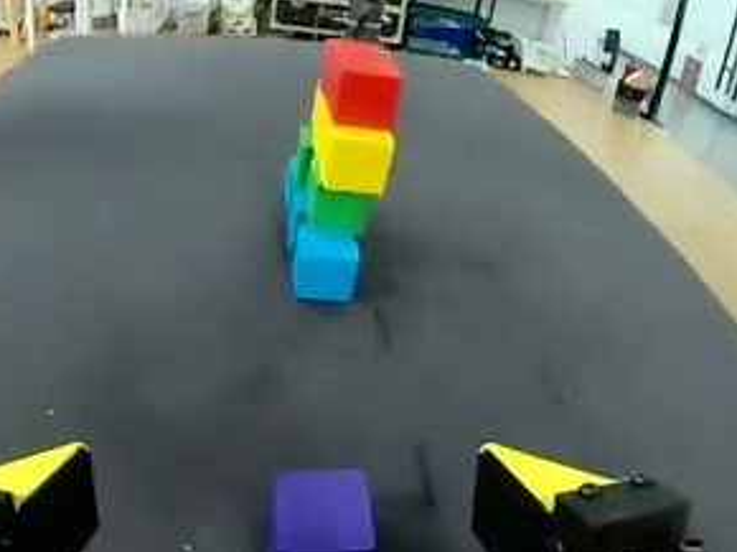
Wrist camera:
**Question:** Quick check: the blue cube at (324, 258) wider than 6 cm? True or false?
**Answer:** false

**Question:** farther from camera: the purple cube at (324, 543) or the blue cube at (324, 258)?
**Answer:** the blue cube

